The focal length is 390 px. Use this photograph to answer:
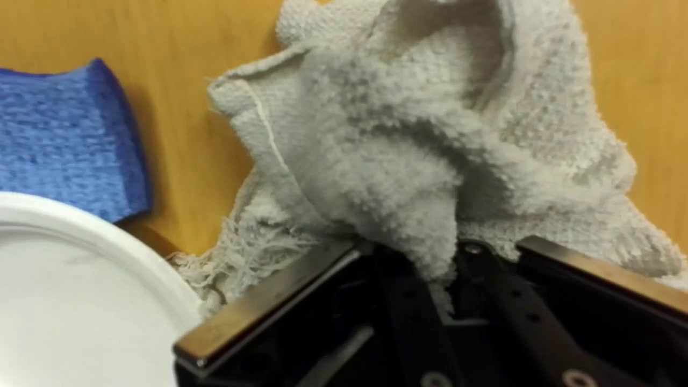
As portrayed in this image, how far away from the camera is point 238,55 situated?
0.162 meters

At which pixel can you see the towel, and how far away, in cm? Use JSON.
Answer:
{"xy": [375, 162], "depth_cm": 10.6}

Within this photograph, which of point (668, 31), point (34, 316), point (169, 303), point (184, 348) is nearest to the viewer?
point (184, 348)

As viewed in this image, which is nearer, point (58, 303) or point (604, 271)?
point (604, 271)

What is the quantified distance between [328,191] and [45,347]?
0.661 ft

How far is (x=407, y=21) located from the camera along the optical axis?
11.1 cm

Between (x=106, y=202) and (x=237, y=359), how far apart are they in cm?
12.2

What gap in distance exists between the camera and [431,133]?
10.0 cm

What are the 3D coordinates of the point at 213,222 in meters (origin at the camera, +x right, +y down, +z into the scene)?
(-0.062, 0.013, 0.185)

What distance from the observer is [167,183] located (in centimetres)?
18.1

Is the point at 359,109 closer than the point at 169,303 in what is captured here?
Yes

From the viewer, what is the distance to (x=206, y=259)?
0.189m

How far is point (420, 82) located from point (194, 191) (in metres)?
0.122

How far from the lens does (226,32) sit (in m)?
0.160

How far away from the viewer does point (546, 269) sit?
114 millimetres

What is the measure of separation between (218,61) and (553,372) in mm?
155

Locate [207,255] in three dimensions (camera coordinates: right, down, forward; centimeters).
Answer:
(-6.6, 2.9, 18.9)

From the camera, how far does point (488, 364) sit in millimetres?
84
